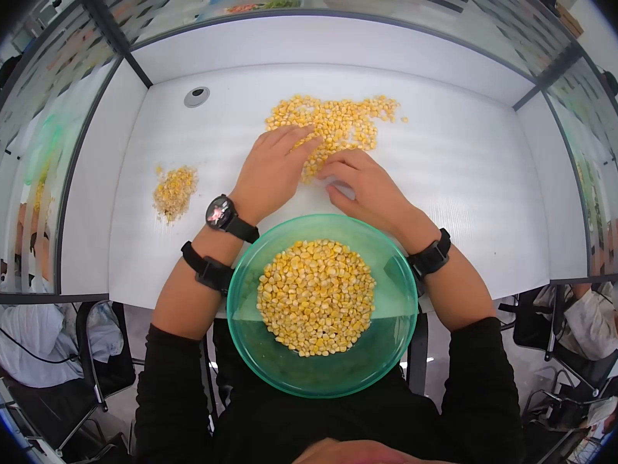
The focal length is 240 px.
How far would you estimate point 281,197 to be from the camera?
316 mm

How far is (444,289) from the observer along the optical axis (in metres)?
0.29

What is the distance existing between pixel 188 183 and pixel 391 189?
324 millimetres

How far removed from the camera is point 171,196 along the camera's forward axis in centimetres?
35.3

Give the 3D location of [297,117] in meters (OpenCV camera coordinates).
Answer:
(-0.021, -0.201, 0.383)

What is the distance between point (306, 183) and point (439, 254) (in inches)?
8.91

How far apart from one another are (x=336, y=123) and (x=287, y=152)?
0.14 metres

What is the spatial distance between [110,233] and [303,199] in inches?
15.25

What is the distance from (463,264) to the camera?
29.7 cm

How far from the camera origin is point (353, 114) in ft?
1.27

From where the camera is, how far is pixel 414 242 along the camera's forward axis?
303 mm

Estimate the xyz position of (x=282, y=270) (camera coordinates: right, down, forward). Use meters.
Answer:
(-0.036, 0.052, 0.317)

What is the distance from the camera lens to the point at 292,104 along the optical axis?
387 millimetres

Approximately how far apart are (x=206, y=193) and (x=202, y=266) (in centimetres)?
14.2

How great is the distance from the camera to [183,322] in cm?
26.4

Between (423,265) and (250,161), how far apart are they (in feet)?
0.94

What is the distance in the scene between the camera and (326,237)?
1.081 feet

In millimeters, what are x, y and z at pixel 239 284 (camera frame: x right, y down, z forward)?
(-84, 64, 272)
